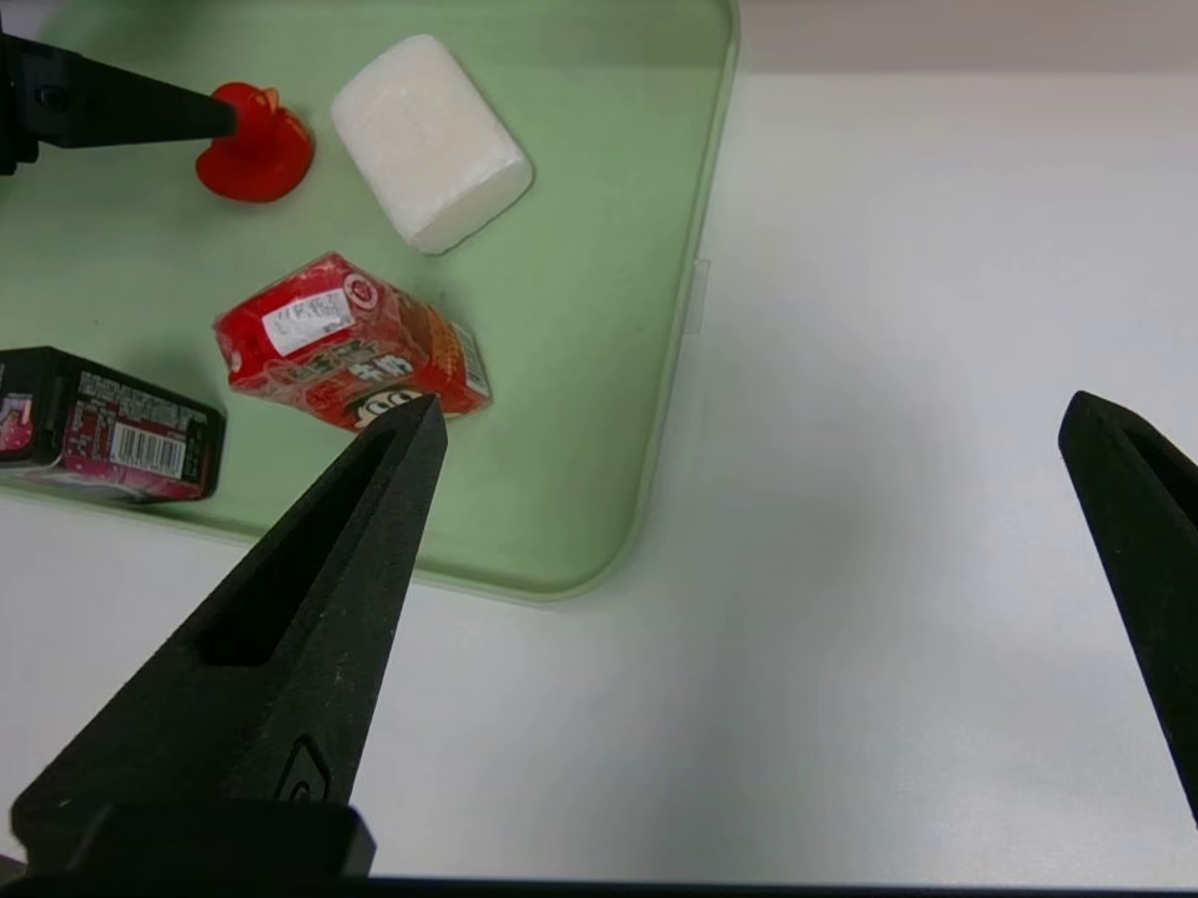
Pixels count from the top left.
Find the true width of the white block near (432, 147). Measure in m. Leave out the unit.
0.058
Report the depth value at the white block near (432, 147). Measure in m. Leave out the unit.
0.326
